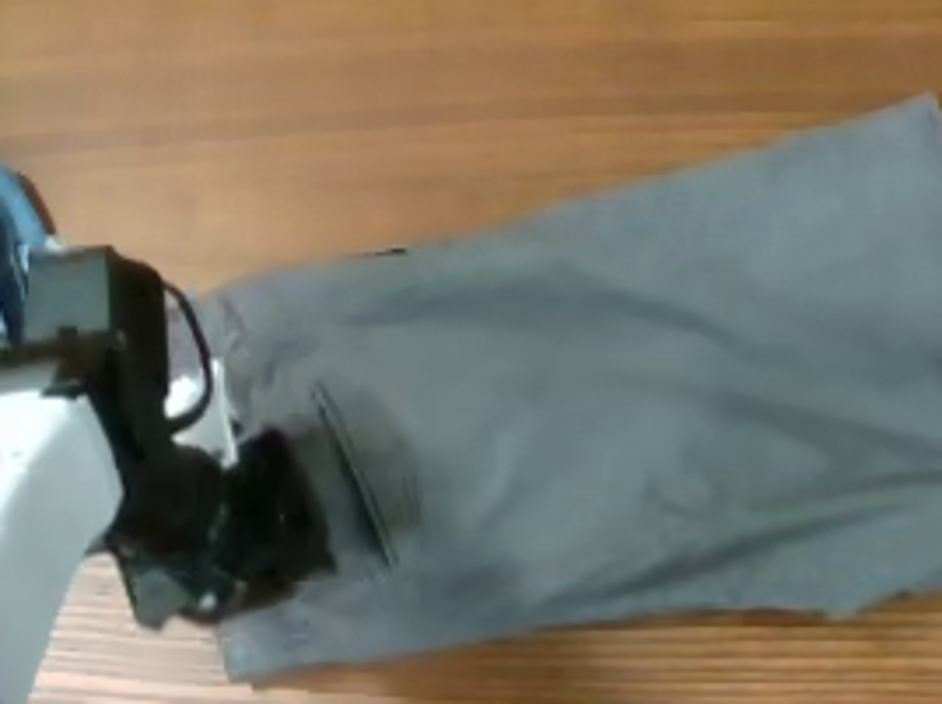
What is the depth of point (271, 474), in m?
0.783
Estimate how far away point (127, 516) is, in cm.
69.1
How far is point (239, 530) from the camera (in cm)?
76.0
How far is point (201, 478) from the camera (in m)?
0.732
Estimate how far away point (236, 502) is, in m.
0.757
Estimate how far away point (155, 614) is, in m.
0.776
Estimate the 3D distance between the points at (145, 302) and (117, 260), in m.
0.022
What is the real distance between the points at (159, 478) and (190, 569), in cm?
6.8
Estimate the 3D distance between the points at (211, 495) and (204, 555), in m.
0.030
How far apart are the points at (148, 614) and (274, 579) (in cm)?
6.2
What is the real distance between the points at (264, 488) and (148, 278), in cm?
11.6
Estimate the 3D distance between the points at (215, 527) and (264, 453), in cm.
5.8
